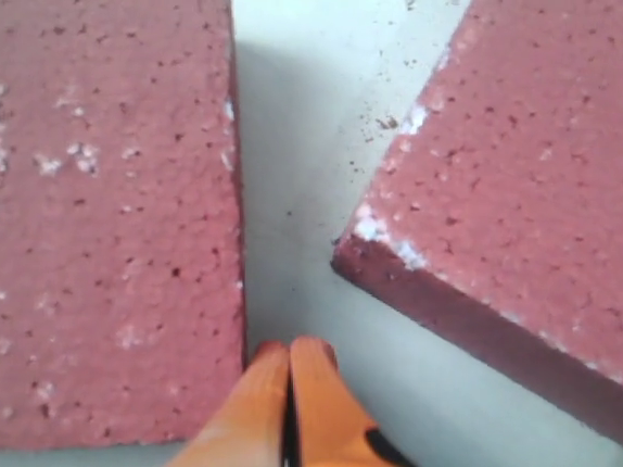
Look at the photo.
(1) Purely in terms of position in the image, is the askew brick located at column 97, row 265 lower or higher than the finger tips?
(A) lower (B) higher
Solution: B
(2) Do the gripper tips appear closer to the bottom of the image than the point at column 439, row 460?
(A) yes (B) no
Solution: B
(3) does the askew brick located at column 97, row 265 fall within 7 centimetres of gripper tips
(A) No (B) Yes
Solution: B
